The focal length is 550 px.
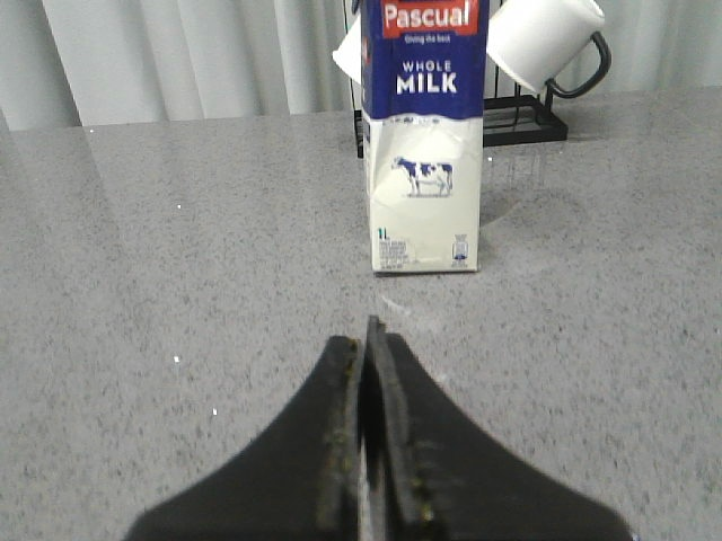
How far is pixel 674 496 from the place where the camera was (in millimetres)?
234

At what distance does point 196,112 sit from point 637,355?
25.44 inches

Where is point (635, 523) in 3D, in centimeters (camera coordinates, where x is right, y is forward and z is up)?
(11.1, 22.6, -11.3)

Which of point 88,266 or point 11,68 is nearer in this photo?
point 88,266

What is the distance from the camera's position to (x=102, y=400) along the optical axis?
30.9 centimetres

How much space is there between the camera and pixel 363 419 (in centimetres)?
11.4

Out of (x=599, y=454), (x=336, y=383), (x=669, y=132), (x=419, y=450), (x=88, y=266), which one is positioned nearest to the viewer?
(x=419, y=450)

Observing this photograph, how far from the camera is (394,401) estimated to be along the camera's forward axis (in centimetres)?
8.8

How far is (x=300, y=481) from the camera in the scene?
0.213 feet

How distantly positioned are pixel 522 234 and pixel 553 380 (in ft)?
0.516

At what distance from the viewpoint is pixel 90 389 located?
31.8 cm

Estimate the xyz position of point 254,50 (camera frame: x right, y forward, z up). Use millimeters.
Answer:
(-141, 731, 257)

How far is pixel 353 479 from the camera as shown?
0.072 metres

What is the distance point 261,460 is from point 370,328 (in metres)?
0.057

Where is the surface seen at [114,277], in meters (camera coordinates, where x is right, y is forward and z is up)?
(-0.187, 0.421, -0.024)

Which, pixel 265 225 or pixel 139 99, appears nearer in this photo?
pixel 265 225

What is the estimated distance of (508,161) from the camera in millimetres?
555

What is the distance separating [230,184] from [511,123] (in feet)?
1.033

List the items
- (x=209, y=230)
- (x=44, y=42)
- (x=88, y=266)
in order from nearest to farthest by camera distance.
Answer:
(x=88, y=266) → (x=209, y=230) → (x=44, y=42)

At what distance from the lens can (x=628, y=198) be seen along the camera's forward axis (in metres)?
0.467

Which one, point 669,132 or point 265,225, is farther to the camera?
point 669,132

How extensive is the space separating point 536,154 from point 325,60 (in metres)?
0.322

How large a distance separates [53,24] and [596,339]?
2.381 feet
